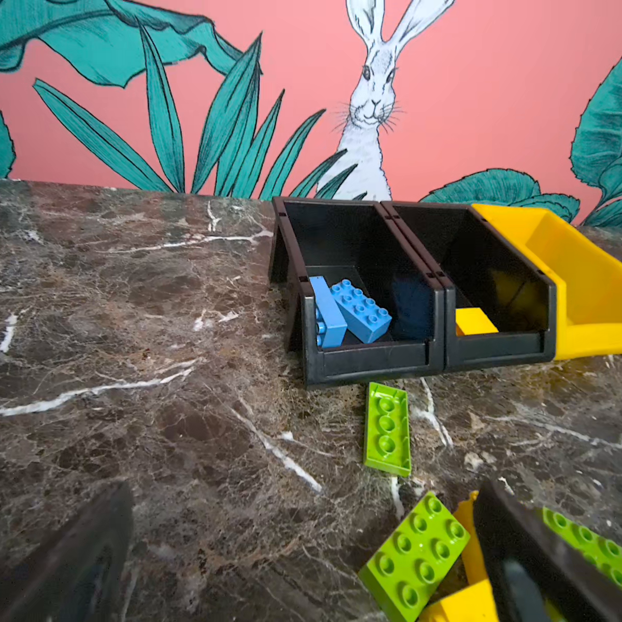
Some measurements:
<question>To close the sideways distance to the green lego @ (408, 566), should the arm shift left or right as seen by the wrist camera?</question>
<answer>right</answer>
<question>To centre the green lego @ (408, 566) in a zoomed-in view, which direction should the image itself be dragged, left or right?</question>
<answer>left</answer>
